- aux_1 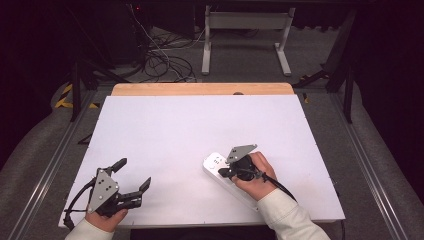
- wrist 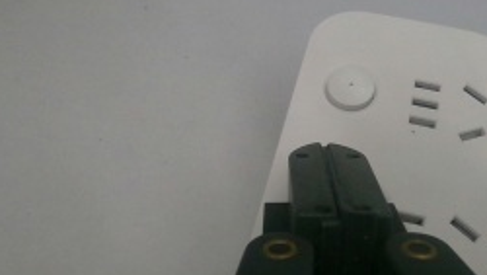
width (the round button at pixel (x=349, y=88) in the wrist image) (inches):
0.6
